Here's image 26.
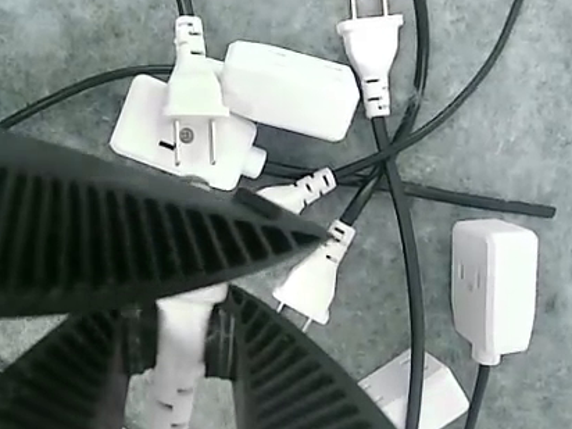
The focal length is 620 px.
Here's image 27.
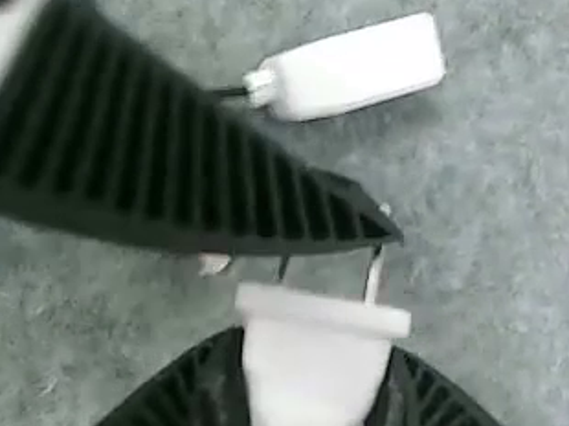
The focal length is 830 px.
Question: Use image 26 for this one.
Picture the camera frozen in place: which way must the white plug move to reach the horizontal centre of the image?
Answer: right

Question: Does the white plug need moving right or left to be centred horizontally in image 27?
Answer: left

